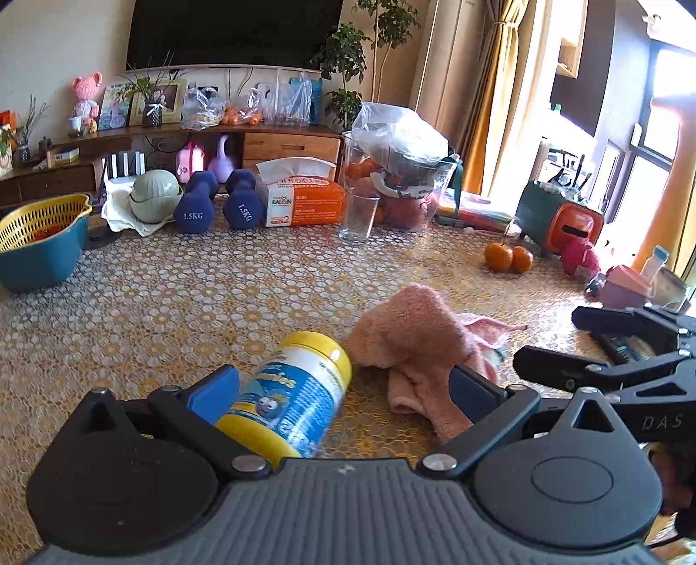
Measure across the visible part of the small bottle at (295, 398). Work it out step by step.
Actual span: about 5.9 cm
Opposite edges: (257, 371), (331, 424)
Span in pixels = sqrt((331 - 257)^2 + (424 - 371)^2) = 91 px
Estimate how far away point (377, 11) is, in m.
1.292
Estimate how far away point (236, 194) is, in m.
0.461
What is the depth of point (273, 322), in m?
0.329
